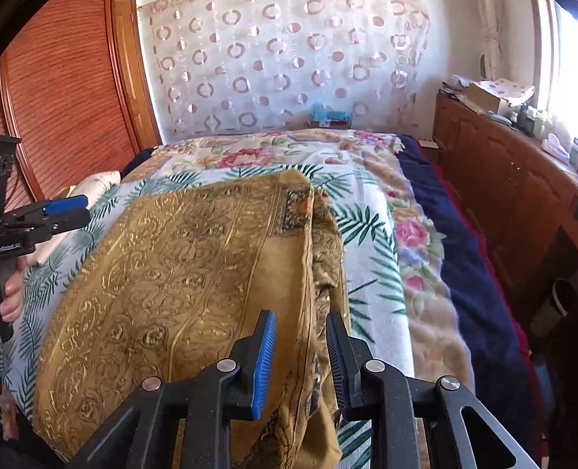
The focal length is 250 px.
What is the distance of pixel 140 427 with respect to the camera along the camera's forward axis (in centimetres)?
4.3

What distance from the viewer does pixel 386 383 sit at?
0.061 metres

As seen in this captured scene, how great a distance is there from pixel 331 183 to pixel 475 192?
4.363ft

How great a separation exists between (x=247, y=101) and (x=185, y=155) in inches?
35.96

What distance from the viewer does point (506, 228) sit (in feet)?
2.850

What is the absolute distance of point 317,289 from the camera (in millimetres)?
173

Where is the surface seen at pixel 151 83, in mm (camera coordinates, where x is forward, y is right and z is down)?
(1638, -1183, -1329)

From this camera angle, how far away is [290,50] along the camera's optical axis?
4.764 ft

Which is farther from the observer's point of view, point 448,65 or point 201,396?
point 448,65

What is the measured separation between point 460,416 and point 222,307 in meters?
0.146

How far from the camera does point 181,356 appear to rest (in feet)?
0.409

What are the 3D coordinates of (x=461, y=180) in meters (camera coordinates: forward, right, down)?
(1.302, 1.083, -0.370)

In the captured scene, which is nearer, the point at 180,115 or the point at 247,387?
the point at 247,387

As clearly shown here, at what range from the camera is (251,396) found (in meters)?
0.064

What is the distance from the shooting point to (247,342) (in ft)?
0.293

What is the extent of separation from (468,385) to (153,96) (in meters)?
2.530

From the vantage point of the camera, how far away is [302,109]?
1730 millimetres

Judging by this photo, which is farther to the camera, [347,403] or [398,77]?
[398,77]

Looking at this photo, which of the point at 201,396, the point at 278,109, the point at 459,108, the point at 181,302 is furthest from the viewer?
the point at 278,109

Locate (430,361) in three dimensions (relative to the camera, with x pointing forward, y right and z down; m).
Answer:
(0.337, 0.240, 0.210)

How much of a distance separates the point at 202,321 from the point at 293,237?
3.83 inches

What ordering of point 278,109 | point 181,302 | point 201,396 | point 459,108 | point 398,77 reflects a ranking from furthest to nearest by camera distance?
1. point 278,109
2. point 398,77
3. point 459,108
4. point 181,302
5. point 201,396

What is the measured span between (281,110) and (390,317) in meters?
1.886
